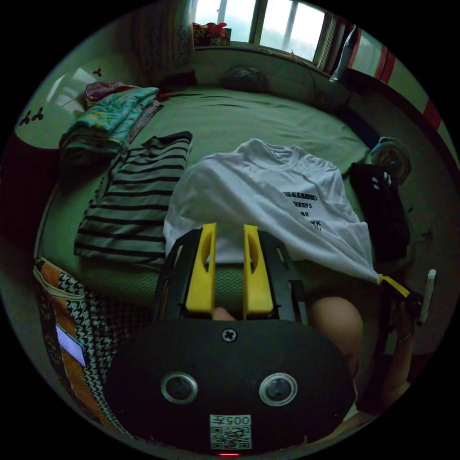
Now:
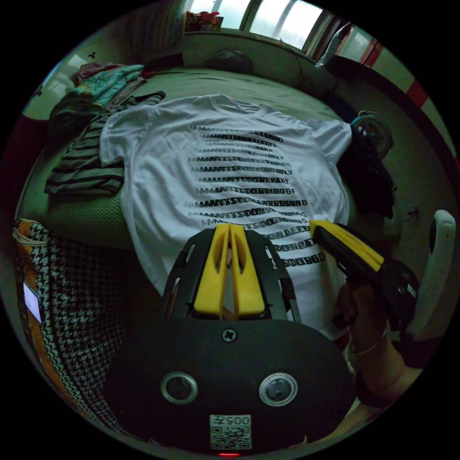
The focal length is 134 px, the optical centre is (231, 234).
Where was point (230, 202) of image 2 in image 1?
hidden
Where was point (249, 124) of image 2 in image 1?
[286, 180]
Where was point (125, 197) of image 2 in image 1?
hidden
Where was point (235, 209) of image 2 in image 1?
hidden
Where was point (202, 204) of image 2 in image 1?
hidden
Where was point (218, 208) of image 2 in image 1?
hidden
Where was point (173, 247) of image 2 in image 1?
hidden
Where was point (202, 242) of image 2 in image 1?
on the gripper
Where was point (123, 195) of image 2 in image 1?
hidden
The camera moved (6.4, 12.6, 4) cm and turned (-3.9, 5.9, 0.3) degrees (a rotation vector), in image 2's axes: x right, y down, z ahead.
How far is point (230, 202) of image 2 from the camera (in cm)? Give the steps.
Same point in image 1: hidden, so can't triangulate
Estimated depth ≈ 22.6 cm
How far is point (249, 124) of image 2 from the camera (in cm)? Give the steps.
Same point in image 1: (286, 180)
Lens distortion: too large to triangulate
Estimated depth ≈ 28.7 cm
